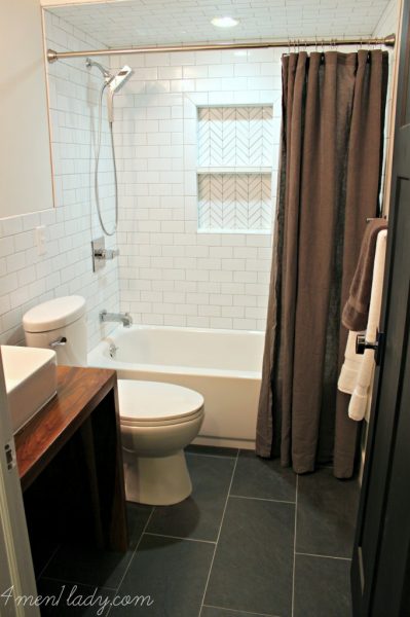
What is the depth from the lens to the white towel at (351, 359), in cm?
218.6
